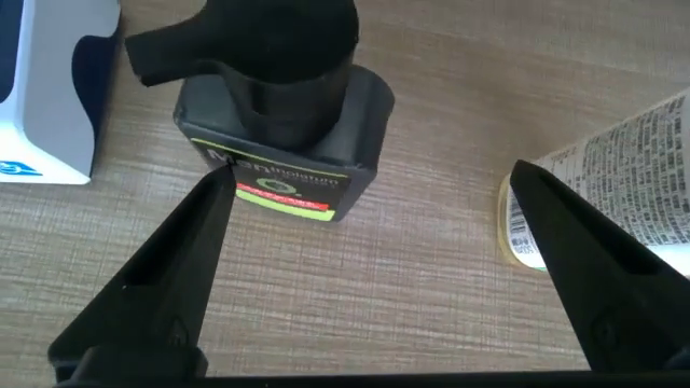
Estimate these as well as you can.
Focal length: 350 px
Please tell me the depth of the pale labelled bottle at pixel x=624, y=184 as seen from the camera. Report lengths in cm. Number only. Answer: 12.8
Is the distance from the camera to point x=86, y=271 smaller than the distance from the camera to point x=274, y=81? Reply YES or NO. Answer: NO.
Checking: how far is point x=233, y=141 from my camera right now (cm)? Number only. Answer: 11.7
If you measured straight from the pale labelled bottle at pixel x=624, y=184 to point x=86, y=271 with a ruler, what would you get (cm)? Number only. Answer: 24.4
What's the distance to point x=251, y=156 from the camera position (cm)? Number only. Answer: 12.6
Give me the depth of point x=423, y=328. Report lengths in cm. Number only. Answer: 18.8
